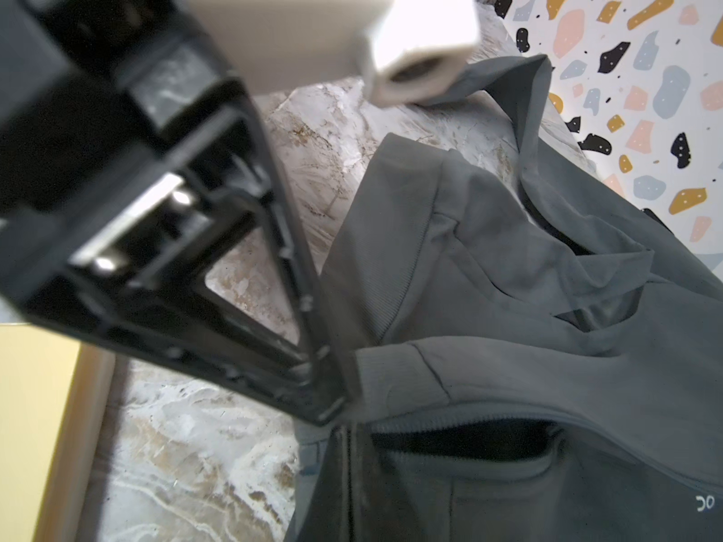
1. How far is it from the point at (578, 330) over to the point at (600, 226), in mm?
Straight-line distance, the point at (578, 330) to the point at (600, 226): 125mm.
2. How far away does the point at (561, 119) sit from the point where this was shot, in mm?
The distance between the lens and the point at (561, 119) is 517mm.
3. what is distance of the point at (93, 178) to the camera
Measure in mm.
Seen from the camera, the point at (93, 178) lies at a depth of 53mm.
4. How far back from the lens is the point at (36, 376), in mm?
Looking through the camera, the point at (36, 376) is about 140mm away.
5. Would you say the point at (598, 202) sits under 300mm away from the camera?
nope
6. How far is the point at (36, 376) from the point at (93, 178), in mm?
The distance from the point at (36, 376) to the point at (93, 178) is 153mm.
